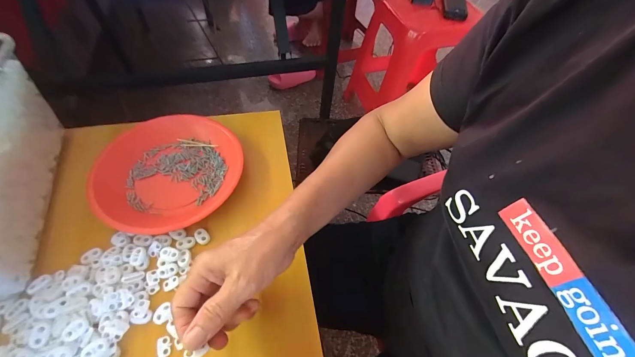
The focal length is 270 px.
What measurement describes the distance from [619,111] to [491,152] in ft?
0.226

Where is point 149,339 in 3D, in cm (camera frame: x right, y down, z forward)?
(-17.5, 16.8, 28.5)

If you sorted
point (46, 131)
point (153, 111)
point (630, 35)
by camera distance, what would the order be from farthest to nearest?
point (153, 111), point (46, 131), point (630, 35)

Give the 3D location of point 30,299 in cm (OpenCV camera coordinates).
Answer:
(-30.8, 13.0, 29.4)

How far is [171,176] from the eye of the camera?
39.7cm

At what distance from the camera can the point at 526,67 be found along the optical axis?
0.196 metres

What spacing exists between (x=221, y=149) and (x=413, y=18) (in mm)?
783

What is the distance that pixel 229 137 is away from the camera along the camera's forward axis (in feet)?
1.362

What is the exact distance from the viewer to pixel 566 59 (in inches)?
6.95

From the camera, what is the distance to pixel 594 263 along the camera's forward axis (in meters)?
0.156

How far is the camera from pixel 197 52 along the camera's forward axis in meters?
1.424

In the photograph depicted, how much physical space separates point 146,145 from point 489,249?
455mm

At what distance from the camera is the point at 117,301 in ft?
0.957

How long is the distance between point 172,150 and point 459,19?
35.73 inches

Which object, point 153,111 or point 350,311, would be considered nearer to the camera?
point 350,311

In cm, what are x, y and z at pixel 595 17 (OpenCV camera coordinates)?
(16.9, -9.8, 16.7)

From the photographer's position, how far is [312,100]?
1.281 meters

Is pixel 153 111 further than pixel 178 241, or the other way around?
pixel 153 111

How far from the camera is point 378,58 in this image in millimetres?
1175

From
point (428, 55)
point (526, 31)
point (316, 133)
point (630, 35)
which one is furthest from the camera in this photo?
point (428, 55)

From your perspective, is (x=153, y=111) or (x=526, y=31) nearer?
(x=526, y=31)

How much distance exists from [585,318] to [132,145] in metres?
0.510

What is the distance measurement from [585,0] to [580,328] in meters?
0.197
